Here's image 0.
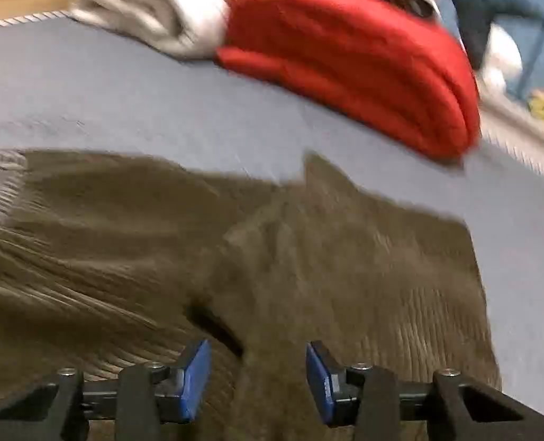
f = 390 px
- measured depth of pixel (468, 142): 76.1 centimetres
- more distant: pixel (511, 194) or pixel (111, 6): pixel (111, 6)
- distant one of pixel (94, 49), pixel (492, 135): pixel (492, 135)
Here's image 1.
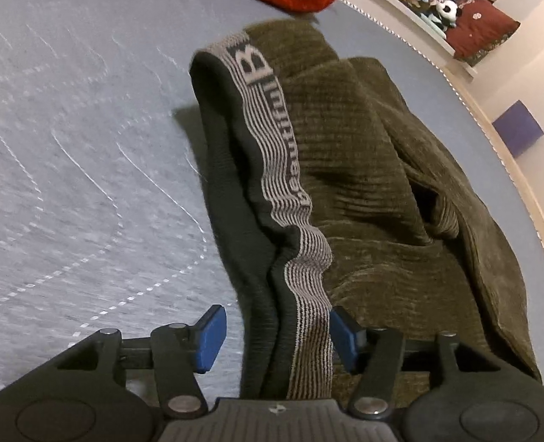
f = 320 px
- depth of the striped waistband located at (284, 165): 21.7 centimetres
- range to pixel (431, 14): 115.0 centimetres
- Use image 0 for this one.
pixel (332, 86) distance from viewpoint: 82.1 centimetres
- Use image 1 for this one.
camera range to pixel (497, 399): 4.8 centimetres
